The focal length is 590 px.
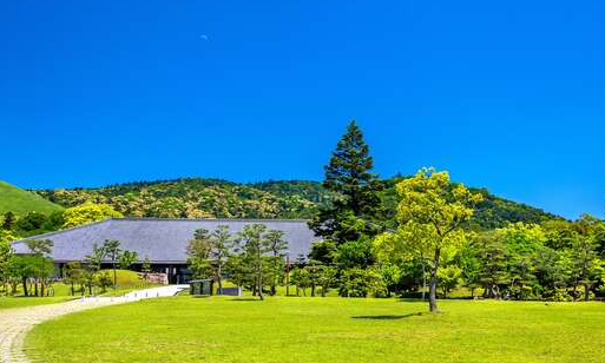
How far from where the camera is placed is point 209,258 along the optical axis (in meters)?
62.4

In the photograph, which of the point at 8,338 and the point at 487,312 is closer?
the point at 8,338

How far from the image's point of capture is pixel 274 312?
31718 mm

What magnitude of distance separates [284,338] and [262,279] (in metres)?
26.4

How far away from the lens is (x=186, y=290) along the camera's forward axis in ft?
199

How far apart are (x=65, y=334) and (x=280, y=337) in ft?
26.8

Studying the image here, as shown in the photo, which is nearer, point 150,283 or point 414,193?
point 414,193

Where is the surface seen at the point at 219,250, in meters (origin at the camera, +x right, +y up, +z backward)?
(-7.41, -6.23, -53.05)

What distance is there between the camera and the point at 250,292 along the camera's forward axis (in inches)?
2356

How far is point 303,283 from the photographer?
51.4 meters

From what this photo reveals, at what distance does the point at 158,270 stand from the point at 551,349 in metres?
66.1

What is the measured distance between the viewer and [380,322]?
26.1 metres

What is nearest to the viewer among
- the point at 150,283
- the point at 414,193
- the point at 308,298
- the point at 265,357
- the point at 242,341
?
the point at 265,357

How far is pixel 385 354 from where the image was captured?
54.5 ft

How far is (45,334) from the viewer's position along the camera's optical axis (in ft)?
72.4

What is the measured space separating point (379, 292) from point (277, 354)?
124ft

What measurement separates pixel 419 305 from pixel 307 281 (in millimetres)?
14878

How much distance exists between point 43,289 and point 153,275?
16617mm

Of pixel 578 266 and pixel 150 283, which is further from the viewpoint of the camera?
pixel 150 283

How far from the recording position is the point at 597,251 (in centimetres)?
5868

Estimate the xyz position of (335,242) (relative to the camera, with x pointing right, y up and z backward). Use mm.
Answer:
(3354, -6158, -59098)

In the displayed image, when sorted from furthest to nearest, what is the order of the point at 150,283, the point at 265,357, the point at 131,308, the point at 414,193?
the point at 150,283 → the point at 131,308 → the point at 414,193 → the point at 265,357

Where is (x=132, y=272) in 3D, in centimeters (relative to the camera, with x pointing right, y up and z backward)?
(-2001, -1081, -7000)
